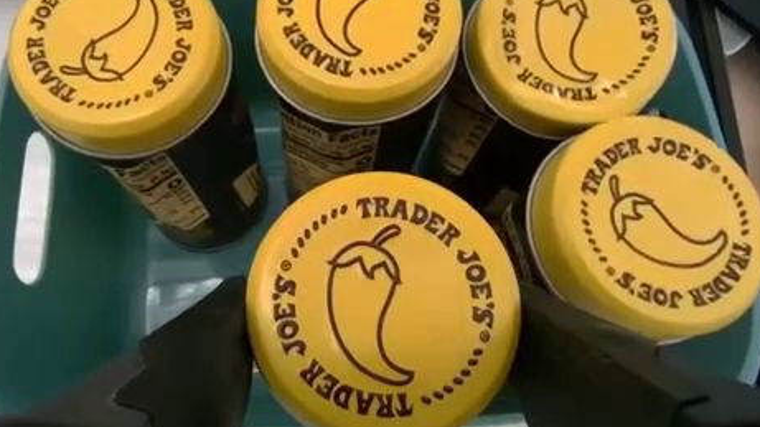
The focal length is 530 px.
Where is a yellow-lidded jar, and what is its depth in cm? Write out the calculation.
Pixel: (117, 58)
Edge pixels: (97, 160), (219, 18)
Size in the image = √((219 - 97)² + (160 - 18)²) = 187 px
Physical size ≈ 4.4 cm
Depth = focal length · physical size / size in the image = 530 · 4.4 / 187 = 12.5 cm
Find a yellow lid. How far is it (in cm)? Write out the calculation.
Pixel: (384, 290)
Edge pixels: (248, 311), (518, 311)
Size in the image = 518 - 248 = 270 px
Physical size ≈ 4.6 cm
Depth = focal length · physical size / size in the image = 530 · 4.6 / 270 = 9.0 cm
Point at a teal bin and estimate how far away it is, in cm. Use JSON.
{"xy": [55, 323], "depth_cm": 16.2}
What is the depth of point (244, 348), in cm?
9.5
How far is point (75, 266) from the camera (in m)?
0.179
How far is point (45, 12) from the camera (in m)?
0.122
